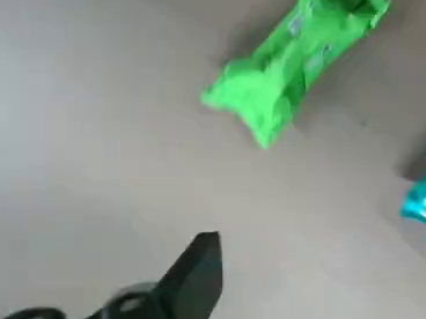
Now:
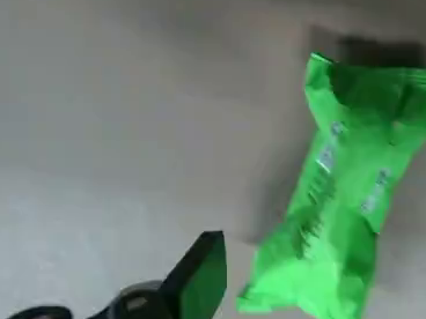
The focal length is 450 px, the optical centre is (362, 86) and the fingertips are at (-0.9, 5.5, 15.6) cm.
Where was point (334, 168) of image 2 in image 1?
[302, 27]
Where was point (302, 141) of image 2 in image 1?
[281, 11]
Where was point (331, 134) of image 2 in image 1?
[308, 6]
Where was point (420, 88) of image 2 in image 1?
[371, 3]
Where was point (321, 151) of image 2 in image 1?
[293, 19]
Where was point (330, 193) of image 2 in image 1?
[296, 36]
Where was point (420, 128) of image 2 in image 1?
[362, 26]
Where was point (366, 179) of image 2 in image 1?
[319, 42]
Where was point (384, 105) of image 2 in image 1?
[346, 3]
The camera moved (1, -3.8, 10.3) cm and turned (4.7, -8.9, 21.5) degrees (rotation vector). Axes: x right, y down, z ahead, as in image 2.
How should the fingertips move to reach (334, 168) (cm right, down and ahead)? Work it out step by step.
In image 1: (302, 27)
Lens distortion: small
With the camera's turn undone = (302, 27) rotated by (-4.7, 8.9, -21.5) degrees = (361, 77)
Disparity in y = 77 - 168 = -91 px
Pixels from centre = 77 - 86 = -9 px
Depth = (focal length * move down - pixels from centre * move ahead) / disparity = (450 * (-3.8) - (-9) * 10.3) / (-91) = (-1710 - (-92.7)) / (-91) = -1617.3 / (-91) = 17.8 cm
Right of the camera = (x - centre x) * depth / focal length = (334 - 362) * 17.8 / 450 = -1.1 cm
Down from the camera = (y - centre y) * depth / focal length = (168 - 86) * 17.8 / 450 = 3.2 cm
From the fingertips = (right, down, depth) - fingertips = (-1.1, 3.2, 17.8) - (-0.9, 5.5, 15.6) = (-0.2, -2.3, 2.2) cm
Between the fingers? no
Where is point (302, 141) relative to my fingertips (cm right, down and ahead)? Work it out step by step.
In image 1: (281, 11)
Lens distortion: small
With the camera's turn undone = (281, 11) rotated by (-4.7, 8.9, -21.5) degrees = (336, 70)
Disparity in y = 70 - 141 = -71 px
Pixels from centre = 70 - 86 = -16 px
Depth = (focal length * move down - pixels from centre * move ahead) / disparity = (450 * (-3.8) - (-16) * 10.3) / (-71) = (-1710 - (-164.8)) / (-71) = -1545.2 / (-71) = 21.8 cm
Right of the camera = (x - centre x) * depth / focal length = (302 - 362) * 21.8 / 450 = -2.9 cm
Down from the camera = (y - centre y) * depth / focal length = (141 - 86) * 21.8 / 450 = 2.7 cm
From the fingertips = (right, down, depth) - fingertips = (-2.9, 2.7, 21.8) - (-0.9, 5.5, 15.6) = (-2.0, -2.8, 6.2) cm
Between the fingers? no
